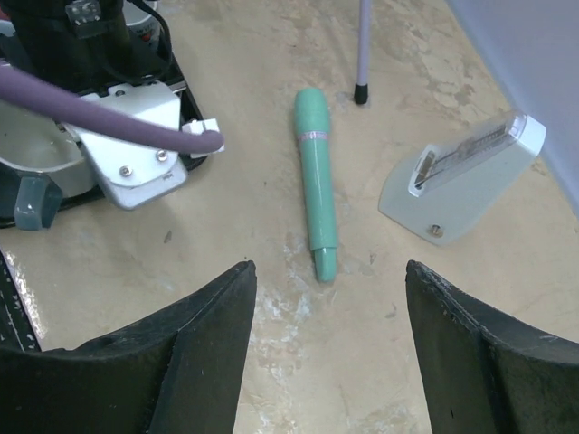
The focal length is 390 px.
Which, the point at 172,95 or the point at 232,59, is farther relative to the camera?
the point at 232,59

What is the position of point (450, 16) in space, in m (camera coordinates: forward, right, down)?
(0.640, 0.274, -0.340)

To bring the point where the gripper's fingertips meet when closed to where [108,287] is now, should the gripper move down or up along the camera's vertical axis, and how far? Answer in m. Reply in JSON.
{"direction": "down", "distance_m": 0.042}

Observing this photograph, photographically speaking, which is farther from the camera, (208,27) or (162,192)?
(208,27)

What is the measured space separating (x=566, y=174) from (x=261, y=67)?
19.84 inches

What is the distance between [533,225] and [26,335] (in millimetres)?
632

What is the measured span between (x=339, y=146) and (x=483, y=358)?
1.518ft

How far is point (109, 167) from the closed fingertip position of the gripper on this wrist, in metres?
0.135

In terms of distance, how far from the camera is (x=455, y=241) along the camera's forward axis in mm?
511

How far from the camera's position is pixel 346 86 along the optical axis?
550 mm

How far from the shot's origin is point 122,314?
0.408 metres

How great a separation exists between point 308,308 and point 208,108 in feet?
0.887

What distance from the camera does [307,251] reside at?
466 mm

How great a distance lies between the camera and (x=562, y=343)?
7.0 cm

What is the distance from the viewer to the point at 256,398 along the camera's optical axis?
0.407 meters

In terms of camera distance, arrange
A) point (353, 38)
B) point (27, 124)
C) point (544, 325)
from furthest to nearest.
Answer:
point (353, 38) → point (544, 325) → point (27, 124)

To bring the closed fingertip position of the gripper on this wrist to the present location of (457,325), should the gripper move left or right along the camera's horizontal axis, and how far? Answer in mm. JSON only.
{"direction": "right", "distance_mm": 24}

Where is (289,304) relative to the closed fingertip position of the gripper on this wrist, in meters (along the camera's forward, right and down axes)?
(0.296, -0.013, 0.070)

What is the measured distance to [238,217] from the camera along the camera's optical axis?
46.2 cm

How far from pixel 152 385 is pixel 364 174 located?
474 mm

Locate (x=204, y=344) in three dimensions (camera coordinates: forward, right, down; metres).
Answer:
(0.086, -0.018, 0.027)

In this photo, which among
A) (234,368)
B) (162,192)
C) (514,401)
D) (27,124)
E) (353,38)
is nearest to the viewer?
(514,401)

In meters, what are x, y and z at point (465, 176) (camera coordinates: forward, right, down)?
(0.385, 0.180, -0.041)

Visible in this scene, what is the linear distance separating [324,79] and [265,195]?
196mm

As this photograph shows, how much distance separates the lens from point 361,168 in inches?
20.27

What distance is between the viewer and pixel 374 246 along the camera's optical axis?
19.09 inches

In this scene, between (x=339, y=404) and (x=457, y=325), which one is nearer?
(x=457, y=325)
